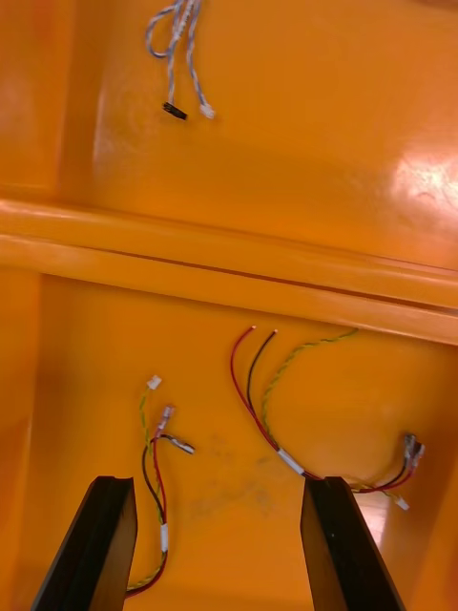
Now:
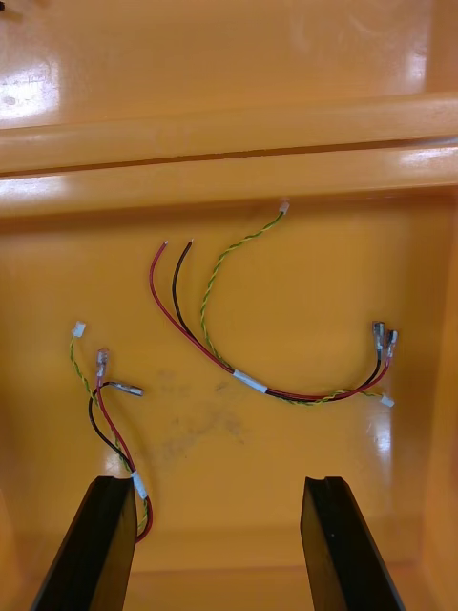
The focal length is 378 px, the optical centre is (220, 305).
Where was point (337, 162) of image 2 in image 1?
[437, 320]
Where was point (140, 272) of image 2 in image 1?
[225, 347]
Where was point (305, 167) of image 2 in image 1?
[413, 318]
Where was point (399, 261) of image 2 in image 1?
[438, 387]
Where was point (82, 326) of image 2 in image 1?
[158, 380]
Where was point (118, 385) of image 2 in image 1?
[173, 439]
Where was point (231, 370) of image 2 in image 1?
[277, 448]
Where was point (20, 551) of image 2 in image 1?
[19, 581]
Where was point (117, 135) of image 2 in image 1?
[280, 259]
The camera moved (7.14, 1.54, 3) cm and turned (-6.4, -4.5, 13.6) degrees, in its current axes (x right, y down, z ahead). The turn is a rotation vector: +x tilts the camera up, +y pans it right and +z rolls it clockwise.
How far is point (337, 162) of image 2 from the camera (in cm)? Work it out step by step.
Match in image 1: (437, 320)
Lens distortion: small
Corrected for the turn = (437, 320) rotated by (6.4, 4.5, -13.6) degrees = (473, 219)
Disparity in x = 473 - 337 = 136 px
Pixels from centre = 473 - 220 = 253 px
Depth = (focal length * move right - pixels from centre * move ahead) / disparity = (378 * 7.14 - 253 * 3) / 136 = (2698.92 - 759) / 136 = 1939.92 / 136 = 14.3 cm
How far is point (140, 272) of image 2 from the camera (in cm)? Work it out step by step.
Match in image 1: (225, 347)
Lens distortion: small
Corrected for the turn = (225, 347) rotated by (6.4, 4.5, -13.6) degrees = (259, 299)
Disparity in x = 259 - 140 = 119 px
Pixels from centre = 259 - 220 = 39 px
Depth = (focal length * move right - pixels from centre * move ahead) / disparity = (378 * 7.14 - 39 * 3) / 119 = (2698.92 - 117) / 119 = 2581.92 / 119 = 21.7 cm
